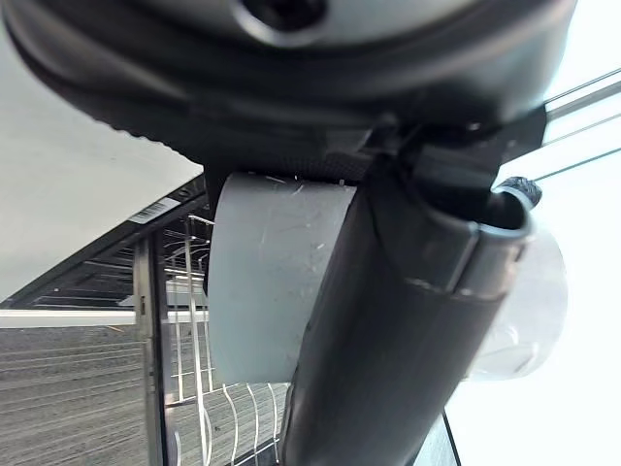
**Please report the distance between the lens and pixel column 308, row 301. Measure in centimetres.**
8.2 cm from the camera.

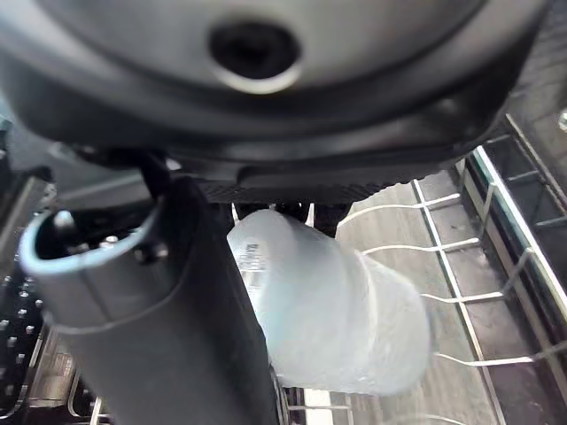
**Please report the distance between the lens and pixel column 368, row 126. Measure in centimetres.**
5.4 cm from the camera.

